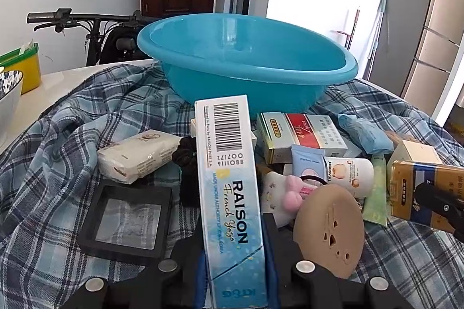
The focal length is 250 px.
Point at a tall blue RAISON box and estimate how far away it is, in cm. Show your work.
Position in the image: (230, 206)
Endpoints: (200, 206), (258, 200)
Apparent span = √((258 - 200)² + (206 - 200)²) = 58 px
True span ≈ 2.2 cm
Depth = focal length × true span / apparent span = 250 × 2.2 / 58 = 9.5 cm
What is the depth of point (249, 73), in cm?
22.4
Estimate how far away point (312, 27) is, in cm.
148.0
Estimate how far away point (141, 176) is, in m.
0.199
